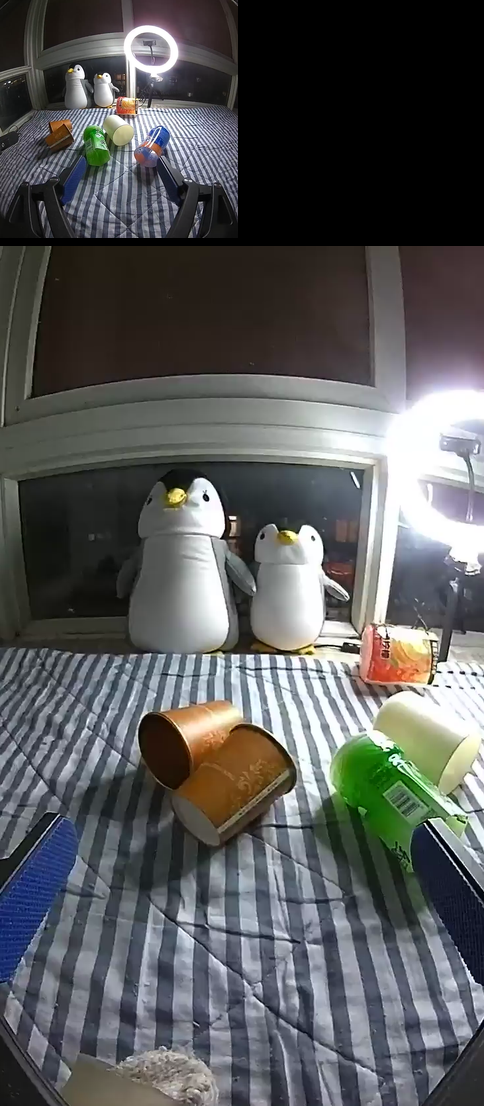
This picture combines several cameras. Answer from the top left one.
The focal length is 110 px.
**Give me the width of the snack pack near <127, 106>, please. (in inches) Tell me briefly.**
Something like 4 inches.

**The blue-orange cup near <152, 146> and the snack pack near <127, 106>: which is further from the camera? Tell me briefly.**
The snack pack.

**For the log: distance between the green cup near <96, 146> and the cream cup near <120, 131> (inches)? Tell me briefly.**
Around 4 inches.

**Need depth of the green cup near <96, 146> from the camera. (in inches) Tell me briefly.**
I'd estimate 11 inches.

